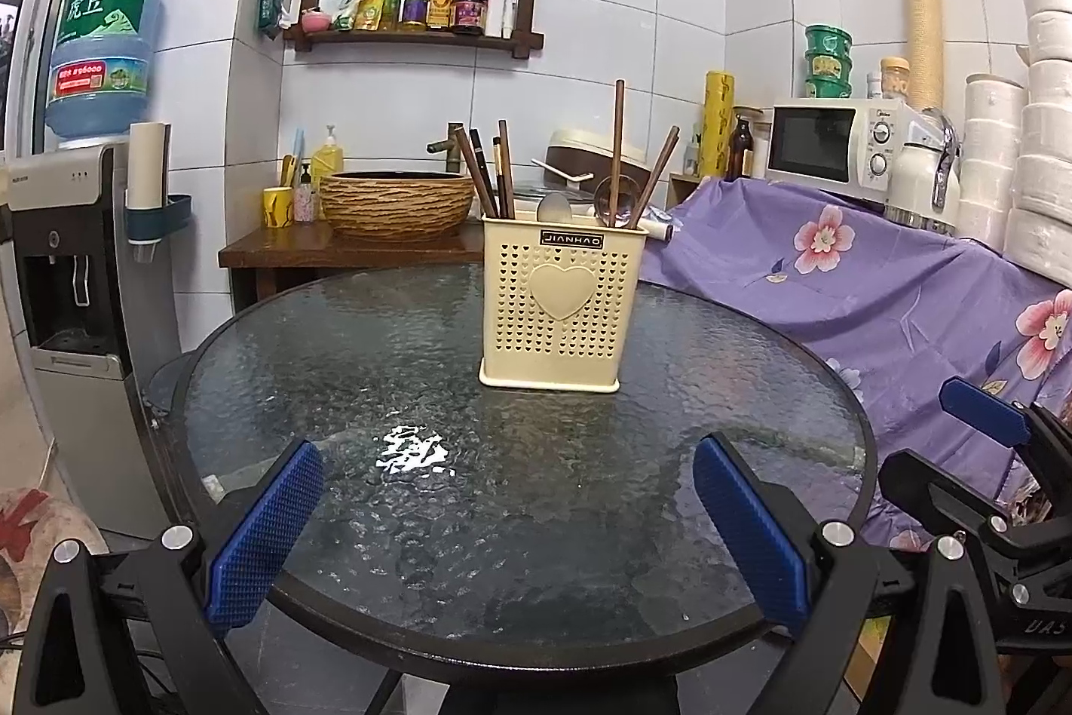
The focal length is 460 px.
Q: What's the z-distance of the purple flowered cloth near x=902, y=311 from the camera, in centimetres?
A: 59.7
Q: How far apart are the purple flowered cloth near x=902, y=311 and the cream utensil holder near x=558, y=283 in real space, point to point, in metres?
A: 0.680
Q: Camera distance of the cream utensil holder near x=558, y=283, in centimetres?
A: 39.7
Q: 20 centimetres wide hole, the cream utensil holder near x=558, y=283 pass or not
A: yes
